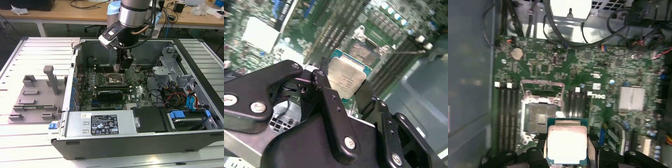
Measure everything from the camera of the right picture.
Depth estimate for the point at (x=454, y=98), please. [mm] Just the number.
158
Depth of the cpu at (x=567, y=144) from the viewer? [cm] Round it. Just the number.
15
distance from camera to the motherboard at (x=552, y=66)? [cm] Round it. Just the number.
25
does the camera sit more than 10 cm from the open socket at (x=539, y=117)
Yes
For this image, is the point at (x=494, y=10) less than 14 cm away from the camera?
No
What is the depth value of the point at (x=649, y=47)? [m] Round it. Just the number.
0.26
